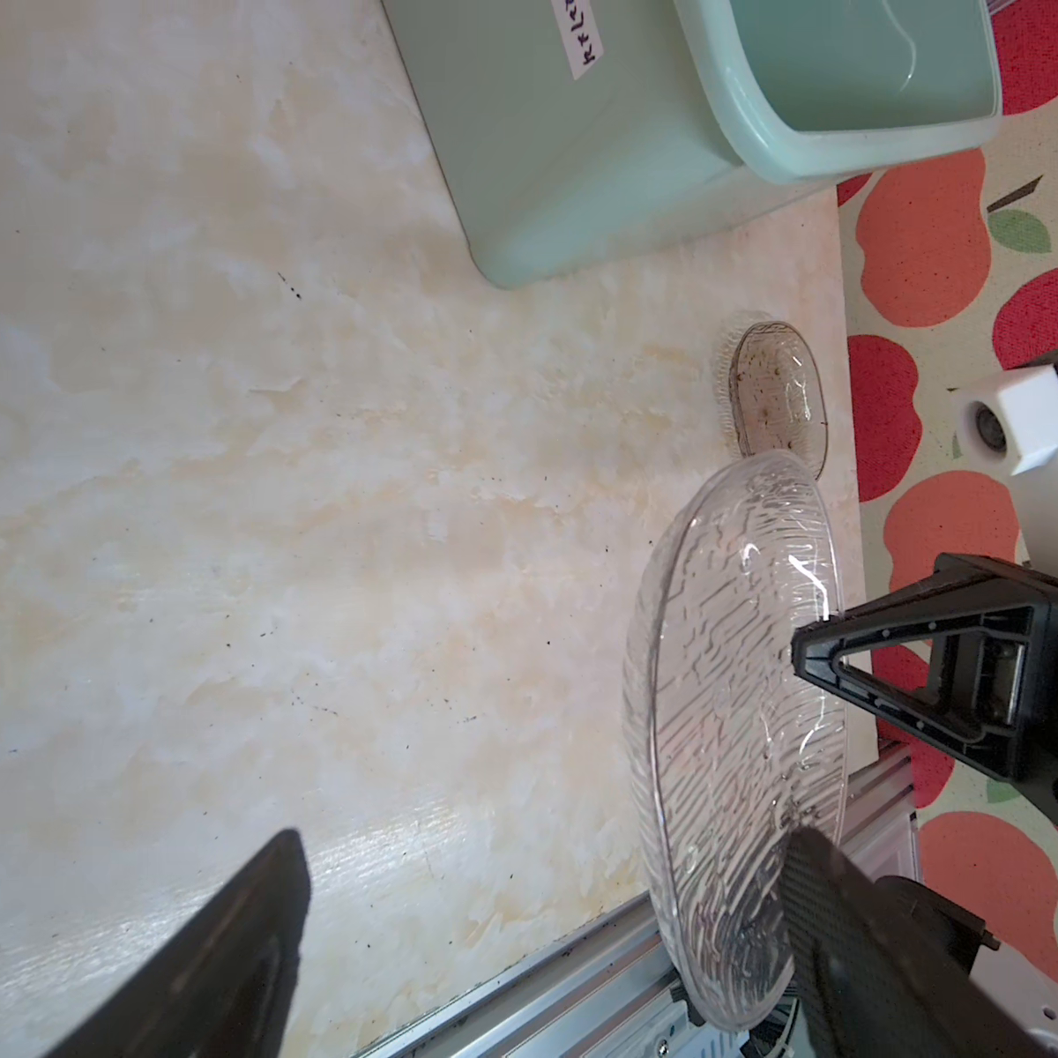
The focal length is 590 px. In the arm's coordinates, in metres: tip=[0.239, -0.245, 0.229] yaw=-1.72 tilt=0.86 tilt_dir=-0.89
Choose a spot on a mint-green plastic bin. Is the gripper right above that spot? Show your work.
Mint-green plastic bin: at (729, 104)
Where the gripper would land: (242, 695)
Gap right in the picture ≈ 0.101 m
Gap up in the picture ≈ 0.194 m
Picture right, in the arm's axes = (cos(yaw), sin(yaw)) = (cos(-1.72), sin(-1.72)) = (-0.149, -0.989)
Picture up, in the arm's axes = (-sin(yaw), cos(yaw)) = (0.989, -0.149)
Move = gap right × picture right + gap up × picture up = 0.101 × (-0.149, -0.989) + 0.194 × (0.989, -0.149) = (0.177, -0.129) m
Goal = tip + move = (0.239, -0.245) + (0.177, -0.129) = (0.416, -0.374) m
Distance to move = √(0.177² + (-0.129)²) = 0.219 m
Lined up (within 0.02 m)? 0.219 ≥ 0.02, so no
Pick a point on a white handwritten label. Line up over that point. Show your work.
White handwritten label: at (588, 41)
Where the gripper would land: (242, 695)
Gap right in the picture ≈ 0.088 m
Gap up in the picture ≈ 0.250 m
Picture right, in the arm's axes = (cos(yaw), sin(yaw)) = (cos(-1.72), sin(-1.72)) = (-0.149, -0.989)
Picture up, in the arm's axes = (-sin(yaw), cos(yaw)) = (0.989, -0.149)
Move = gap right × picture right + gap up × picture up = 0.088 × (-0.149, -0.989) + 0.250 × (0.989, -0.149) = (0.234, -0.124) m
Goal = tip + move = (0.239, -0.245) + (0.234, -0.124) = (0.473, -0.369) m
Distance to move = √(0.234² + (-0.124)²) = 0.265 m
Lined up already (within 0.02 m)? 0.265 ≥ 0.02, so no
